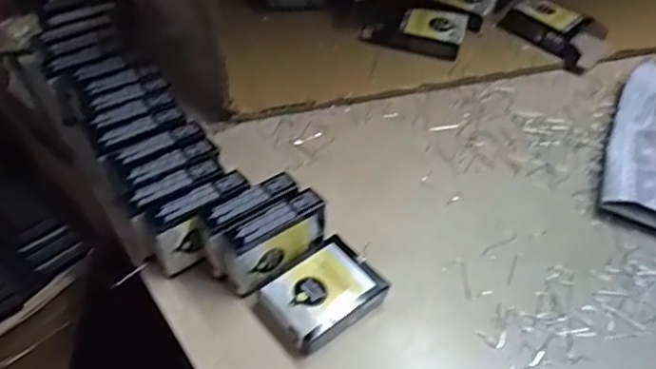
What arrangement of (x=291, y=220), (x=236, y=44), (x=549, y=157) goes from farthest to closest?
(x=236, y=44) > (x=549, y=157) > (x=291, y=220)

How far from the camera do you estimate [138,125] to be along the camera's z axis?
455 mm

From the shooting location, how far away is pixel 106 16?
22.32 inches

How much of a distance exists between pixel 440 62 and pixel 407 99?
57mm

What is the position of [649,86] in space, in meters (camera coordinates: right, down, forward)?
(0.300, -0.092, 0.566)

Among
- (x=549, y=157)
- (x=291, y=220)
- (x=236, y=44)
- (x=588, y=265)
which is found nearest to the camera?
(x=291, y=220)

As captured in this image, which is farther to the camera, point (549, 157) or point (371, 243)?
point (549, 157)

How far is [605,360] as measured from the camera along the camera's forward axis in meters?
0.402

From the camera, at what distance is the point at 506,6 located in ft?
2.106

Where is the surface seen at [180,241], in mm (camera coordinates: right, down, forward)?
(-100, 38, 412)

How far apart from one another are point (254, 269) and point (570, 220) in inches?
10.03

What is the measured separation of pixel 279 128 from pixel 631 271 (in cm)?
30.5

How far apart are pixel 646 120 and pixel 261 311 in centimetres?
37.9

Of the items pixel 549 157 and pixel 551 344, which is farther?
pixel 549 157

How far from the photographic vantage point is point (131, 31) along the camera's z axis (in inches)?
22.55

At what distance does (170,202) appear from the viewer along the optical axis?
0.409m

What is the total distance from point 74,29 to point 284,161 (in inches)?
8.94

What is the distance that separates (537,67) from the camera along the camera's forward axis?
1.962ft

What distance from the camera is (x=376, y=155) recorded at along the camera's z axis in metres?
0.520

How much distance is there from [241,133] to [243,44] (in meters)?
0.128

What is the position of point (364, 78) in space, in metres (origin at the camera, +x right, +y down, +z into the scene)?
(0.035, -0.102, 0.586)

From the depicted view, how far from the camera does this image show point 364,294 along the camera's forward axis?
407 mm

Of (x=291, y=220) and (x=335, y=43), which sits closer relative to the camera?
(x=291, y=220)
